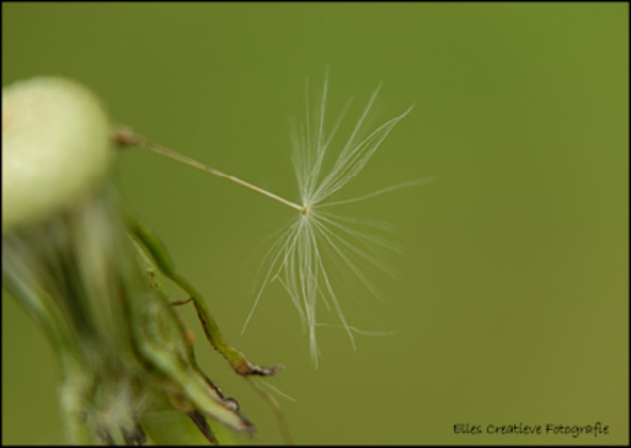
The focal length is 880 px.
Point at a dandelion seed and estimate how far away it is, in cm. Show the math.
Pixel: (314, 216)
Endpoints: (306, 87), (317, 362)
Apparent size = sqrt((317 - 306)**2 + (362 - 87)**2) = 275 px
Real size ~ 1.2 cm
Depth = focal length * real size / apparent size = 880 * 1.2 / 275 = 3.8 cm
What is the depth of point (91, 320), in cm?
2.5
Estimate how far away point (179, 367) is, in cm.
2.7
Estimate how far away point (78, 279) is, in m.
0.02
